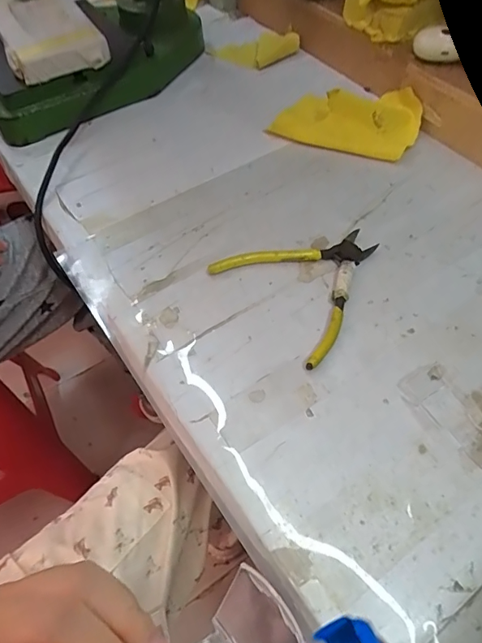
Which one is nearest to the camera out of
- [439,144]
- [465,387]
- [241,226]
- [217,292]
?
[465,387]

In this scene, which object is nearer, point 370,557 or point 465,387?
point 370,557

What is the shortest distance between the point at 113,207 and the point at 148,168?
0.066m

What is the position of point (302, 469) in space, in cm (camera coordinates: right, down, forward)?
(4.3, 10.4, 32.0)

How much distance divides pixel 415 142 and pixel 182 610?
58.7 cm

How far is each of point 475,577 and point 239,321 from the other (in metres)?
0.239

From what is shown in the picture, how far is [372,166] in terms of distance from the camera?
50.6 cm

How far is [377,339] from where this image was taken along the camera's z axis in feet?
1.240

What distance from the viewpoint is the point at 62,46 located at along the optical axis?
0.522m

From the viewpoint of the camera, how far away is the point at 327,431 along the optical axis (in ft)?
1.101

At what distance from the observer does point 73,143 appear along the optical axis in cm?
53.0

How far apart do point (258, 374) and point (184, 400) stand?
0.200 ft

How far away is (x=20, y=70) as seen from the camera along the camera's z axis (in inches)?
20.40

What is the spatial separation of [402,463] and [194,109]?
0.491m

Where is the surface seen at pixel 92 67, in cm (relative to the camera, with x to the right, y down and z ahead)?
(-18.0, -30.8, 55.4)

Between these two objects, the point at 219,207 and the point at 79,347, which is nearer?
the point at 219,207

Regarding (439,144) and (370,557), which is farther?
(439,144)

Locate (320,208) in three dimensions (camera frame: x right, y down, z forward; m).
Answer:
(0.081, -0.116, 0.468)

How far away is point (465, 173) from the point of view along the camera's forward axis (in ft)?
1.617

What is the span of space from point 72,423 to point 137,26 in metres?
0.891

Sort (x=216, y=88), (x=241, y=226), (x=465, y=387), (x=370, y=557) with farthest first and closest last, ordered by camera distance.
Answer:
1. (x=216, y=88)
2. (x=241, y=226)
3. (x=465, y=387)
4. (x=370, y=557)

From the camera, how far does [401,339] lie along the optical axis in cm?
38.0

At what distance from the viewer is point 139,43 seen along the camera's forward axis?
57.9cm
